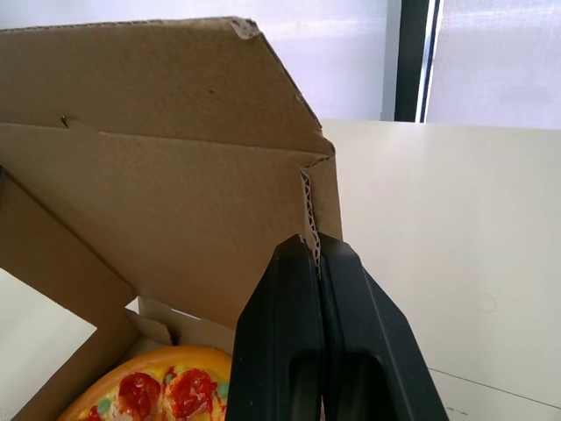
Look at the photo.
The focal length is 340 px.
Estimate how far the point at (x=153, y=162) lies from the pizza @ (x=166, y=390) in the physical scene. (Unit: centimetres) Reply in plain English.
I'd say 17.9 centimetres.
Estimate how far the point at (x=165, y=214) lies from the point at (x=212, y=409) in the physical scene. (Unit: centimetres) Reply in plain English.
I'd say 14.2 centimetres.
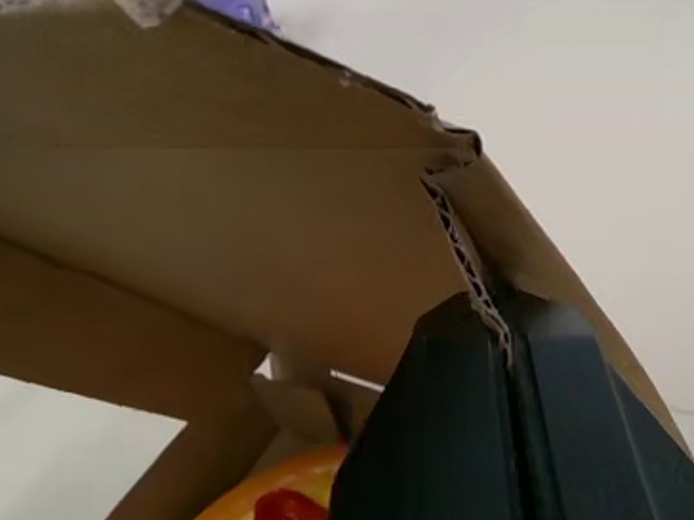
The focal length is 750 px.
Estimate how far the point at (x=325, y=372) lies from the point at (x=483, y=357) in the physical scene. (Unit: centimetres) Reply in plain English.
I'd say 21.5 centimetres.
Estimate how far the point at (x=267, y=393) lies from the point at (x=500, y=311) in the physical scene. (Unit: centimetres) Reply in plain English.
I'd say 23.0 centimetres.
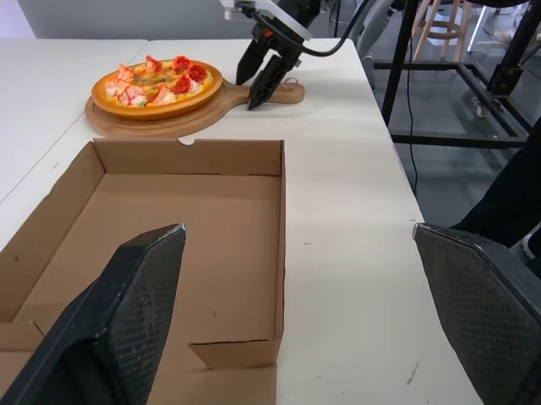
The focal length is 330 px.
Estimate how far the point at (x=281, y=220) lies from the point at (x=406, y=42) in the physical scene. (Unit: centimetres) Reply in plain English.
I'd say 97.4 centimetres.
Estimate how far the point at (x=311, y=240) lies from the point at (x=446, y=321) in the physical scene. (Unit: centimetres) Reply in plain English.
I'd say 21.0 centimetres.
